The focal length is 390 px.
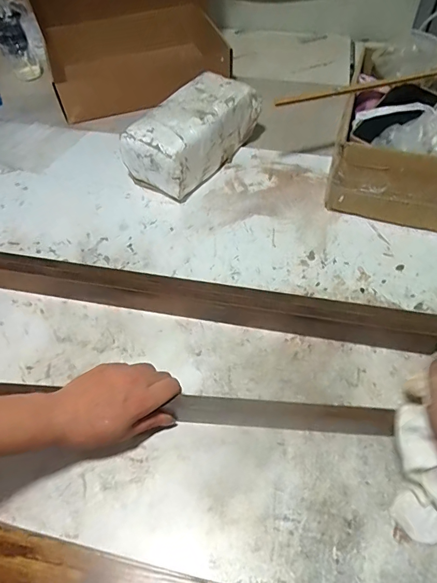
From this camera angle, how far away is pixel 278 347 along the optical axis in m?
0.498

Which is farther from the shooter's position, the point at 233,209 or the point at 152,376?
the point at 233,209

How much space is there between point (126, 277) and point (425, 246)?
1.451 ft

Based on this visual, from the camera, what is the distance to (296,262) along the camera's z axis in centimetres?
57.9

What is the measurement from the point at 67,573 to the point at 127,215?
1.638 ft

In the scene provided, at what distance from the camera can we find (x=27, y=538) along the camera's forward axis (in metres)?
0.276

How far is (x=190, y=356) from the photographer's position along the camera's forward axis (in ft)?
1.608

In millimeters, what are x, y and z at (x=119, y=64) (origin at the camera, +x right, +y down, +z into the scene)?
(-249, -570, 989)

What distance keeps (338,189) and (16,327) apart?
0.501 meters

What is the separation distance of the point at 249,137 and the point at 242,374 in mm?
489

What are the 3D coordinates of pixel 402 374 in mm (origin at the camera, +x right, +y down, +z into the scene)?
(221, 100, 475)

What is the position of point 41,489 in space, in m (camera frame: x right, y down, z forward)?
(-0.181, 0.202, 0.403)

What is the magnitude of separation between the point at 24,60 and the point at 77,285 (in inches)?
28.84

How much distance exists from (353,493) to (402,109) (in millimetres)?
554

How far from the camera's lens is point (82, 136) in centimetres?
78.8

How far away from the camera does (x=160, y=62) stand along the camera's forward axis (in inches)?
40.56

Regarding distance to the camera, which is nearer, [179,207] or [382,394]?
[382,394]

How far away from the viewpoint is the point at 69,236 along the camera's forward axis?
620mm

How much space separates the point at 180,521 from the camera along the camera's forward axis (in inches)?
15.08

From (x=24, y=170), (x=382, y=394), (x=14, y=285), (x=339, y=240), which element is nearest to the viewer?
(x=382, y=394)

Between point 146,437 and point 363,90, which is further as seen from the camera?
point 363,90

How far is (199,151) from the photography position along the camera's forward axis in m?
0.612

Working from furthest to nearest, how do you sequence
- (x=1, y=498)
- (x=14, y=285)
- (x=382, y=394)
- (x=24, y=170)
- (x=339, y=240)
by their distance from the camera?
1. (x=24, y=170)
2. (x=339, y=240)
3. (x=14, y=285)
4. (x=382, y=394)
5. (x=1, y=498)
